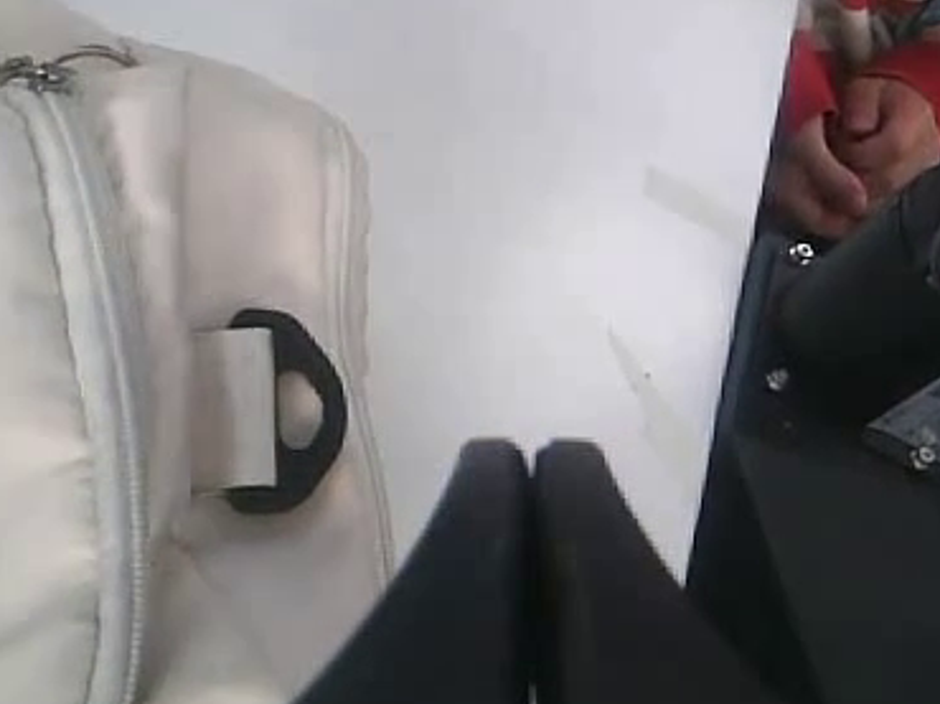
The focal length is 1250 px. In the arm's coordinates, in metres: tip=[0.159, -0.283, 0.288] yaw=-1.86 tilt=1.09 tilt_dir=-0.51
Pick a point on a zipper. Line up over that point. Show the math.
Zipper: at (113, 369)
Going straight down, the gripper lands: below the image
Error right in the image ~ -0.037 m
Error up in the image ~ 0.065 m
Image right, in the arm's axes = (cos(yaw), sin(yaw)) = (cos(-1.86), sin(-1.86)) = (-0.285, -0.958)
Image up, in the arm's axes = (-sin(yaw), cos(yaw)) = (0.958, -0.285)
Move = error right * image right + error up * image up = -0.037 * (-0.285, -0.958) + 0.065 * (0.958, -0.285) = (0.073, 0.017) m
Target = tip + move = (0.159, -0.283) + (0.073, 0.017) = (0.232, -0.266) m
Length of the move = sqrt(0.073**2 + 0.017**2) = 0.075 m
Lined up to begin with (within 0.02 m)? 0.075 >= 0.02, so no
